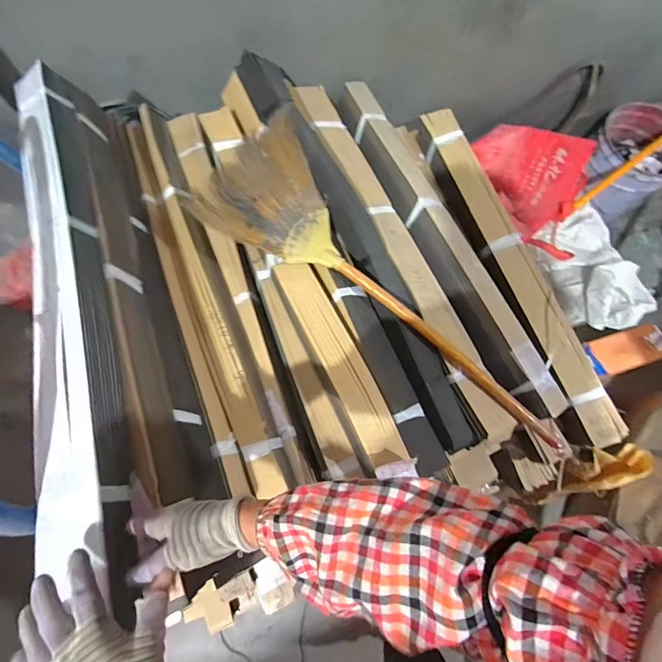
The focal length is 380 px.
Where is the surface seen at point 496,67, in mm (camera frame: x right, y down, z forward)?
(470, -748, 1073)

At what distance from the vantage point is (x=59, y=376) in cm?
51.6

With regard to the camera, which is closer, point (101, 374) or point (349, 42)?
point (101, 374)

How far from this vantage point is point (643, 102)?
4.552ft

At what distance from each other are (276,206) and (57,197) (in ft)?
1.25

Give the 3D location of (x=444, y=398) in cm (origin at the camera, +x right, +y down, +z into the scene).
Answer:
(23.6, 14.0, 78.4)

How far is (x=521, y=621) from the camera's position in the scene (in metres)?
0.21

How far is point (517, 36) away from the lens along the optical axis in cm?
100.4

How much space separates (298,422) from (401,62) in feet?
3.31

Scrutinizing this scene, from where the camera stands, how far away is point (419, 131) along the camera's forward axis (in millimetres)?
1201

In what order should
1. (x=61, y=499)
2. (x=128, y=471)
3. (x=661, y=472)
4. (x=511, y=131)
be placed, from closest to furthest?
(x=61, y=499), (x=128, y=471), (x=661, y=472), (x=511, y=131)

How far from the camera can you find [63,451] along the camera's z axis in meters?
0.47

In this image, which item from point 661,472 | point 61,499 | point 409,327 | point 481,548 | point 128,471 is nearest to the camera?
point 481,548

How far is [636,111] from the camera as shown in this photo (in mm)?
1411

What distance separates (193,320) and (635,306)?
48.09 inches

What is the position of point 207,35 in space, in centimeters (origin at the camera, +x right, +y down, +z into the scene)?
(-34.4, -82.5, 105.6)

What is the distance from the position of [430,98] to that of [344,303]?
2.537 feet

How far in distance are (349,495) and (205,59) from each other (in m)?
1.26

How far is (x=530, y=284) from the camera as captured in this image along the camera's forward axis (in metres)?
1.02

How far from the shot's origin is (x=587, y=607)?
20.0cm

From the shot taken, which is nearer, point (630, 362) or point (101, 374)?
point (101, 374)

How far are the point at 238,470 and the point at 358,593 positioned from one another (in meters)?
0.45

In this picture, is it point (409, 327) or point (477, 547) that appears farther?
point (409, 327)
